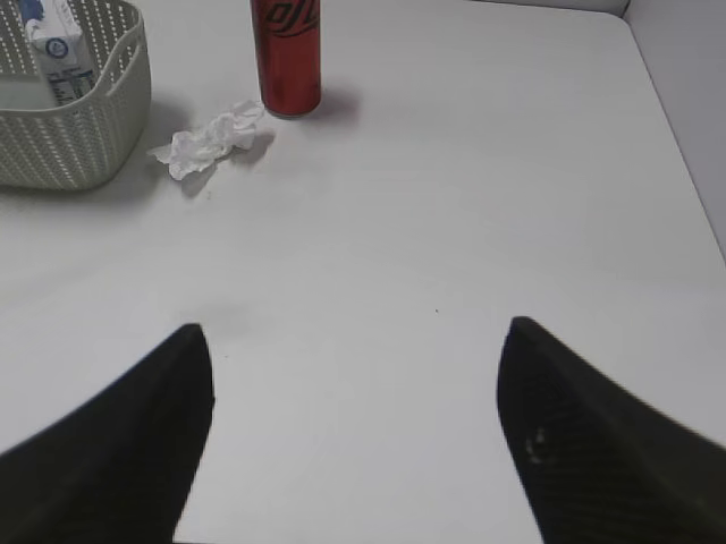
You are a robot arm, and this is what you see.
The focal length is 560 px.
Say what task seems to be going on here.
The gripper is open and holding nothing over a table, perhaps about to tidy up or pick up an item, but the exact task isn't clear.
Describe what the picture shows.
A white table holds a grey basket with a blue-and-white carton in it, a crumpled white tissue and a red cylindrical container, with two dark gripper fingers in the foreground.
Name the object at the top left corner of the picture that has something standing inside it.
It is a grey basket with a woven-looking texture.
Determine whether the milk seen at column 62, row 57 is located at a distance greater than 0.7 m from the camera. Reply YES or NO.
NO
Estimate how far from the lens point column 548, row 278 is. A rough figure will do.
0.41 m
